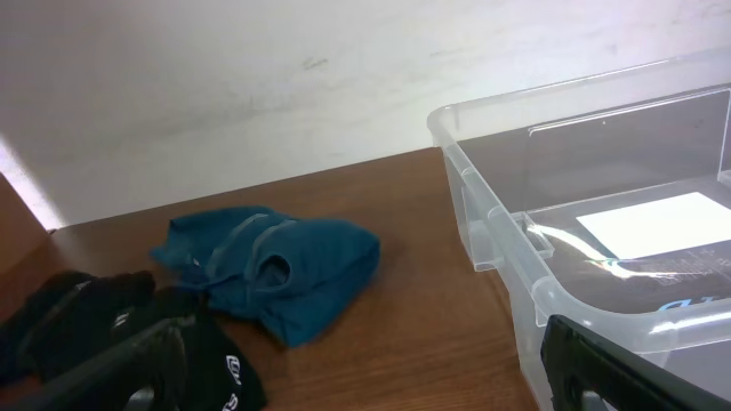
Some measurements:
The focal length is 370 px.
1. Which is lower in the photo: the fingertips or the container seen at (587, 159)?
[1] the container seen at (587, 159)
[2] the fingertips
[2]
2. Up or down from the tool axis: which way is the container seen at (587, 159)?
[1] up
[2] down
[2]
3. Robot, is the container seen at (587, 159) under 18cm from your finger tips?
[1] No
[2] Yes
[1]
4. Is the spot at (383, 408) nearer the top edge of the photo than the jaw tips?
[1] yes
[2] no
[2]
